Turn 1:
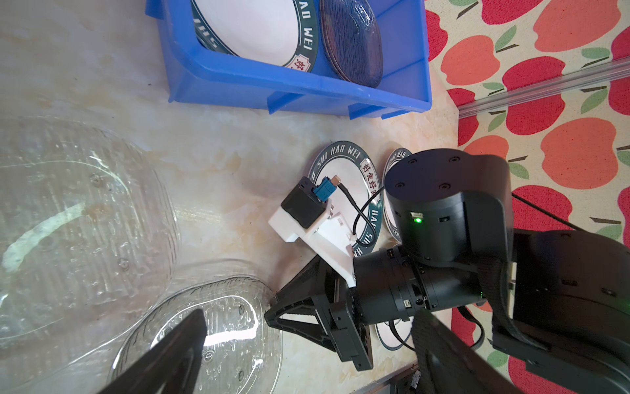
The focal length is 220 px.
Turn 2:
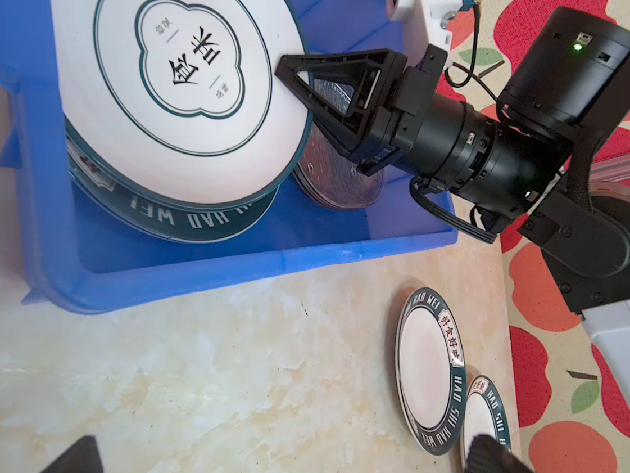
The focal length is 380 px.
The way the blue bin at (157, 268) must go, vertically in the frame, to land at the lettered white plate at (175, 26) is up.
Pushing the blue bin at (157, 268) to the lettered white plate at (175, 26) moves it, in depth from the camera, farther
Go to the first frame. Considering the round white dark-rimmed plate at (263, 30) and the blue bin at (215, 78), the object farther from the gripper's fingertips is the round white dark-rimmed plate.
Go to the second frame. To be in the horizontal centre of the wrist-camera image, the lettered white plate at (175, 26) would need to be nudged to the right.
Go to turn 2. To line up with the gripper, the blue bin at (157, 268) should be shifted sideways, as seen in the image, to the right.
